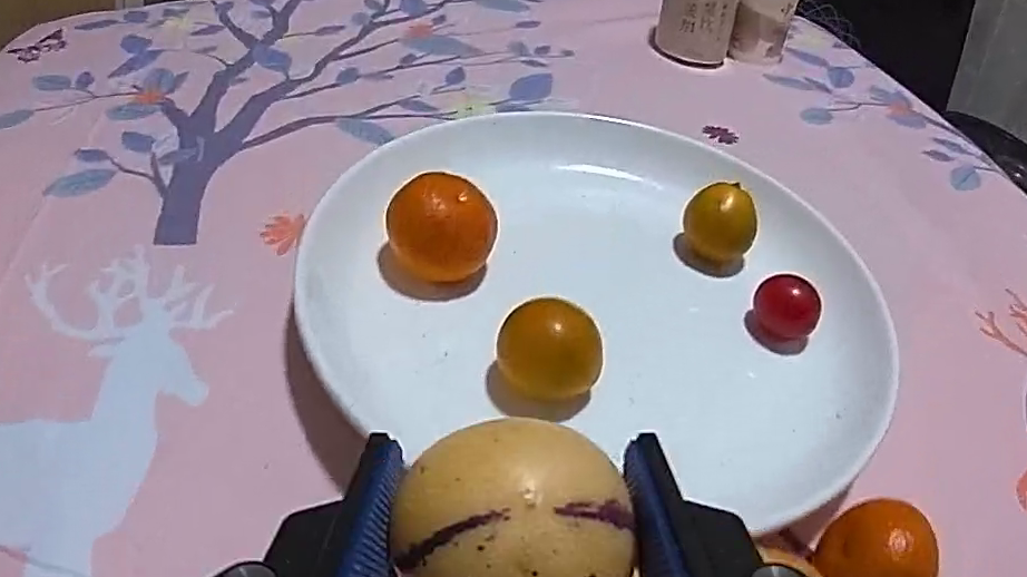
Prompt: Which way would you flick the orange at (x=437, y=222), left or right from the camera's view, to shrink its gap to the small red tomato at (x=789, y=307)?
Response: right

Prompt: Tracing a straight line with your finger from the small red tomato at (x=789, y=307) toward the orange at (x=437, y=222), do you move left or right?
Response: left

